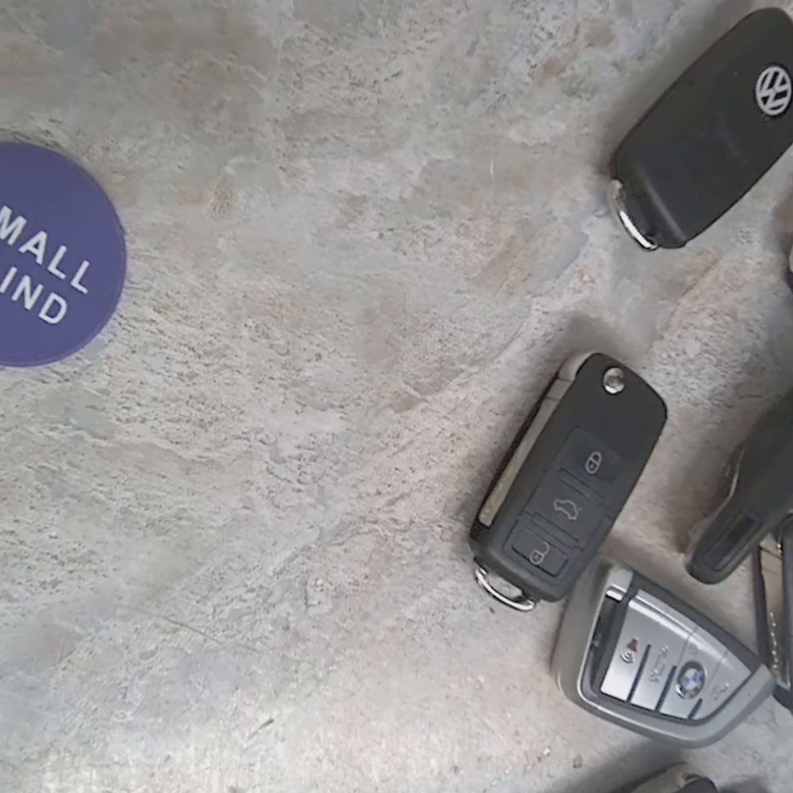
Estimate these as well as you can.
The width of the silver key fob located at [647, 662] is 3.8 centimeters.
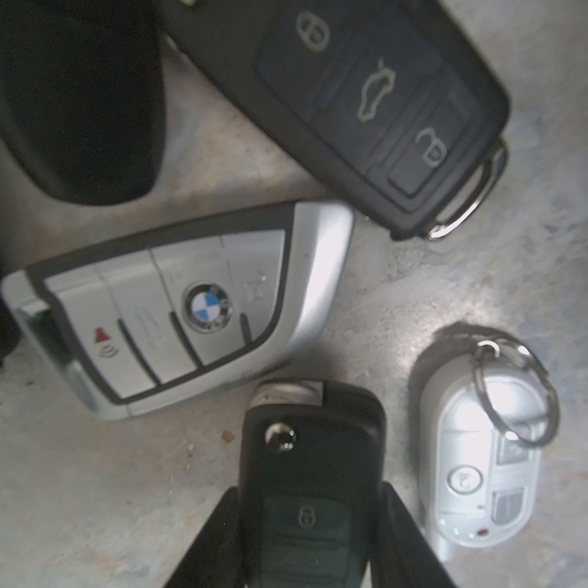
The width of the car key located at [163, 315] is 3.5 centimeters.
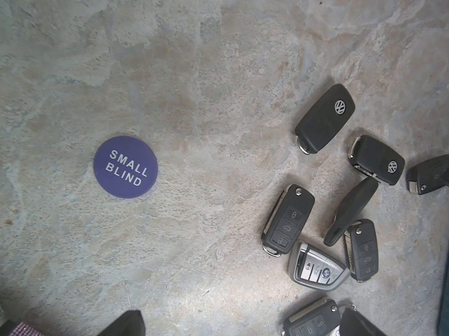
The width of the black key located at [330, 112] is 3.4 centimeters.
